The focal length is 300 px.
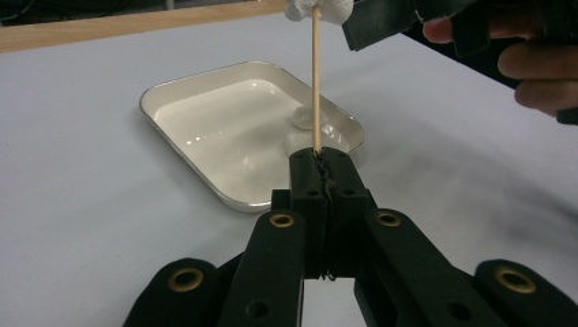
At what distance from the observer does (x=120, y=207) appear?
0.613ft

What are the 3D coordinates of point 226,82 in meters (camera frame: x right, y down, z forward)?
(-0.063, -0.082, 0.298)

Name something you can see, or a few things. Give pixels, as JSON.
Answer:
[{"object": "thin wooden skewer", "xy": [314, 82]}]

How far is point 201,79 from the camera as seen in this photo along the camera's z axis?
276 millimetres

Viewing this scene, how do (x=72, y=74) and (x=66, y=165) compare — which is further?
(x=72, y=74)

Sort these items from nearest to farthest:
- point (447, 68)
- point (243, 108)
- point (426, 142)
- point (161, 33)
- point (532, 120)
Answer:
point (243, 108) → point (426, 142) → point (161, 33) → point (532, 120) → point (447, 68)

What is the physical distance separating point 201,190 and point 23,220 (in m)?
0.10

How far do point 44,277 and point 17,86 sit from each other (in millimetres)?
182

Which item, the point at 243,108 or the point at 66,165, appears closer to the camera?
the point at 66,165

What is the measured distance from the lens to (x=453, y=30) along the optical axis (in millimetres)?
181

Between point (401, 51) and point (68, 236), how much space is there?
1.593ft

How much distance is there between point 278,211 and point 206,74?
23.6 centimetres

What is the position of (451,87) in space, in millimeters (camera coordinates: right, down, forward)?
(229, -107, 414)

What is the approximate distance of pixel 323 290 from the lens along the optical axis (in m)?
0.18

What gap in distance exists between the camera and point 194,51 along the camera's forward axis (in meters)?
0.34

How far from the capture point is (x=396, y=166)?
0.27m

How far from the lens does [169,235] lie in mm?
181

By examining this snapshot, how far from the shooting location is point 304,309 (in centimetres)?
16.6
